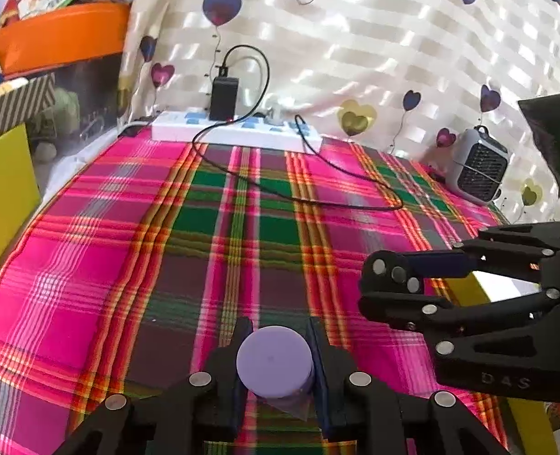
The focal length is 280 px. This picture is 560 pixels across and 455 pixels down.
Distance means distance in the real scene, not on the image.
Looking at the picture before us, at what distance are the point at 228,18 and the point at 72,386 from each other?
500 millimetres

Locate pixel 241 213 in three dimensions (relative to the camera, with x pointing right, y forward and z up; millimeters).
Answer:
(-37, 265, 14)

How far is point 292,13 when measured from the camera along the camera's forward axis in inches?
14.14

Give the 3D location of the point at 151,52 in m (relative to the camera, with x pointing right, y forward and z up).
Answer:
(-0.199, 0.347, 0.281)

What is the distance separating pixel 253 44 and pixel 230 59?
4.5 centimetres

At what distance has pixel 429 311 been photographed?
110 millimetres

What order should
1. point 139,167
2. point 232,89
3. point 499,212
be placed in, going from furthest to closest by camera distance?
point 499,212
point 232,89
point 139,167

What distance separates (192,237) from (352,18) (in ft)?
1.408

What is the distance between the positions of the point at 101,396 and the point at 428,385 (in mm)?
211

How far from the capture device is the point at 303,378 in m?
0.071

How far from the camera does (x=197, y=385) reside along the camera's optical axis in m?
0.070

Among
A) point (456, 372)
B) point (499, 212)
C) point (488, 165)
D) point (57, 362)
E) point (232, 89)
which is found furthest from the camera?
point (499, 212)

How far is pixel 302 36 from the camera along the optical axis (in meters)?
0.385

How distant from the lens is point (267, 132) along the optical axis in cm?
39.3

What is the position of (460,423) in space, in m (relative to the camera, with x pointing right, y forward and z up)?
(0.048, 0.048, -0.050)

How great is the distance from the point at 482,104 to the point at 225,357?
0.650 meters

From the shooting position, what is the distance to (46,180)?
253 millimetres

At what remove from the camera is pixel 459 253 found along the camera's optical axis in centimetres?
14.6

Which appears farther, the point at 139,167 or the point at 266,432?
the point at 139,167

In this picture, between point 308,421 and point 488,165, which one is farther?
point 488,165

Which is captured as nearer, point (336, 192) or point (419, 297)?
point (419, 297)

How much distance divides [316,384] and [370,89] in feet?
1.608

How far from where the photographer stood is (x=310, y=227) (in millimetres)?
268
